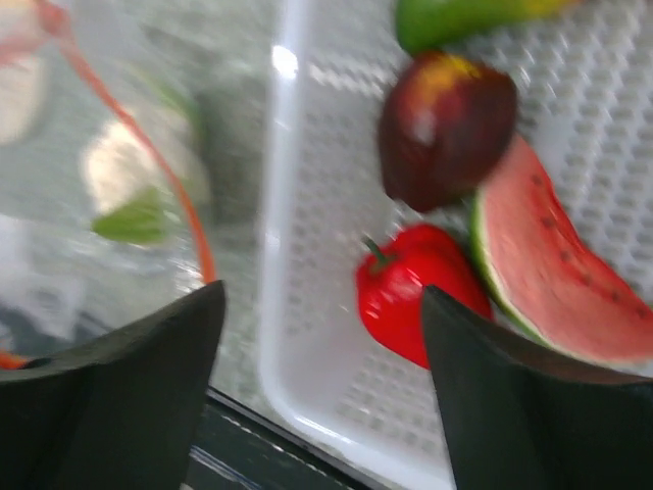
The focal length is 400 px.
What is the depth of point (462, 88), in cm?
19.2
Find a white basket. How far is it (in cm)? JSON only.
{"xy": [579, 65], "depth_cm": 22.7}
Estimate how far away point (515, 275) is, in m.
0.229
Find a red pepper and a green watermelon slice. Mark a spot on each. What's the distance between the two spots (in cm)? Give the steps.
Red pepper: at (422, 257), depth: about 22.5 cm
Green watermelon slice: at (556, 290), depth: about 22.8 cm
Offset in the image plane: about 8.0 cm
Depth offset = 22.8 - 22.5 = 0.3 cm
Total distance = sqrt(offset in the image plane^2 + depth offset^2) = sqrt(8.0^2 + 0.3^2) = 8.0 cm
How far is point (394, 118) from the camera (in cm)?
20.6
